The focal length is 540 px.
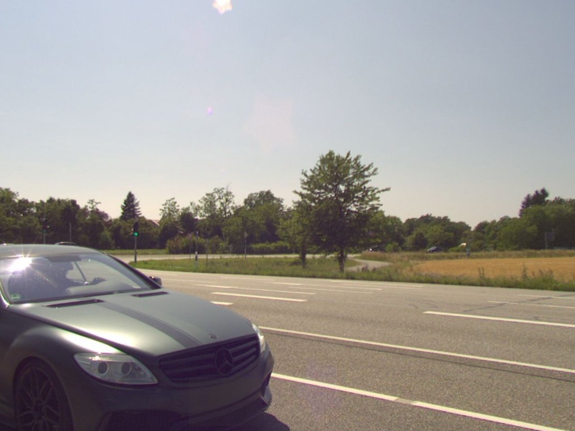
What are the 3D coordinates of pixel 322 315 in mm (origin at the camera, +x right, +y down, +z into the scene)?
(610, 1758, 9836)

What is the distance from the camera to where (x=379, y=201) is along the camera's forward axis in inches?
1375

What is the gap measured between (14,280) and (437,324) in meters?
6.26

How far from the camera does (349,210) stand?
33093 millimetres

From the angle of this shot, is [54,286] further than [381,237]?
No

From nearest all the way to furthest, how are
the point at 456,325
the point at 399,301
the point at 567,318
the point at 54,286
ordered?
1. the point at 54,286
2. the point at 456,325
3. the point at 567,318
4. the point at 399,301

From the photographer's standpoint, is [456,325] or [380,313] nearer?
[456,325]

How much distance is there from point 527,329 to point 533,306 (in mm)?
3806

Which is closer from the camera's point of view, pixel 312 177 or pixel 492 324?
pixel 492 324

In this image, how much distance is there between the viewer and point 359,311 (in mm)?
10477

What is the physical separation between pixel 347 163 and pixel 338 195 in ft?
9.56

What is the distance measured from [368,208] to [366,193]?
230 centimetres

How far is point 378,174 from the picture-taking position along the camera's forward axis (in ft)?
112

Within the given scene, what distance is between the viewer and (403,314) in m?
9.83

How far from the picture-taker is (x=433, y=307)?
11.2 meters

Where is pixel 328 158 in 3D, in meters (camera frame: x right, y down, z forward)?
(2.42, -3.29, 32.89)

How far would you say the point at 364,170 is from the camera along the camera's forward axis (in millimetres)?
33928

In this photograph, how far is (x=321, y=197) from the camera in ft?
118

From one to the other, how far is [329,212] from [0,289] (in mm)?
27395

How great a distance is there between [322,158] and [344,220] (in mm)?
4004

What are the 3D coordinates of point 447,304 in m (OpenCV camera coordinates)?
(3.44, 1.87, 12.06)

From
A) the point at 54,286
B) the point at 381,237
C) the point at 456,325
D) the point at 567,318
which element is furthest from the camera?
the point at 381,237

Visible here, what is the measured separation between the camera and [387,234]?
32286mm
